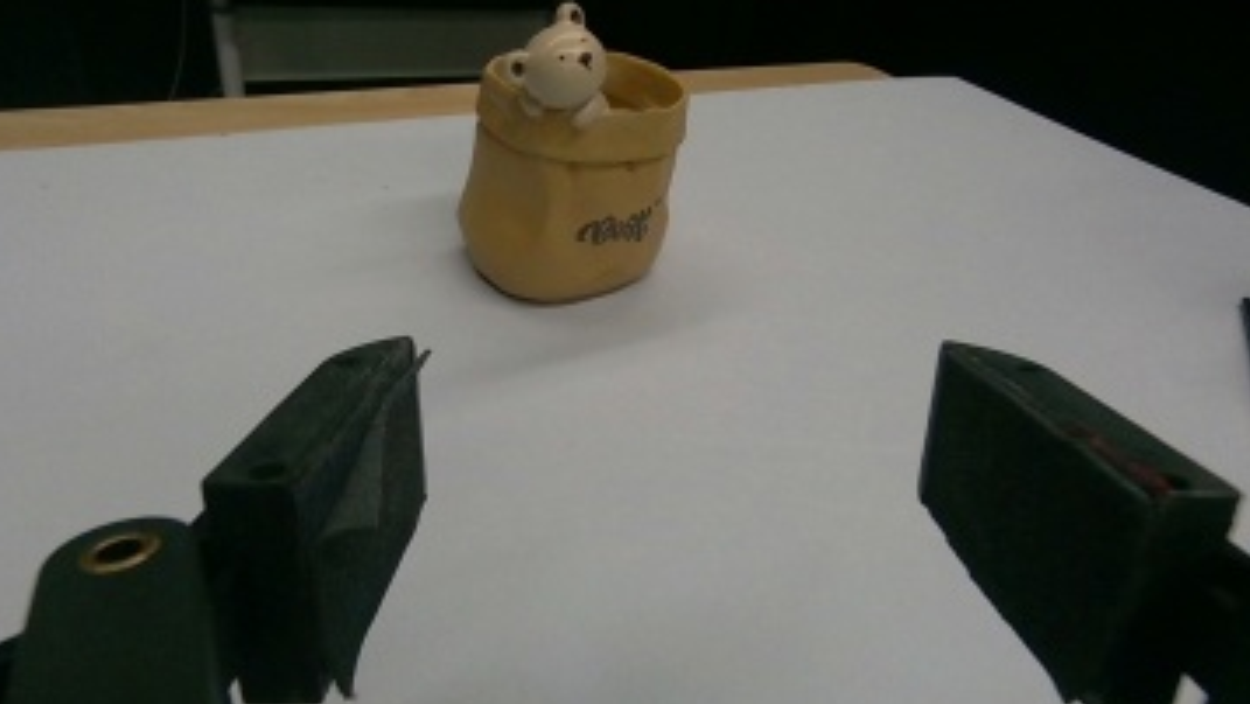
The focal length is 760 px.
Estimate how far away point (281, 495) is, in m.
0.064
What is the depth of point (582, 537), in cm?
21.2
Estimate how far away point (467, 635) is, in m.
0.183
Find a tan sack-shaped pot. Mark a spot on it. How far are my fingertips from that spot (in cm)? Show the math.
Where the fingertips would meet: at (664, 404), depth ≈ 11.4 cm
Tan sack-shaped pot: at (565, 208), depth ≈ 27.5 cm
Ahead = object depth − fingertip depth = 27.5 − 11.4 = 16.1 cm
Right of the fingertips ≈ -2.2 cm
Down from the fingertips ≈ -6.0 cm
Straight-line distance = √(ahead² + right² + down²) = √(16.1² + (-2.2)² + (-6.0)²) = 17.3 cm
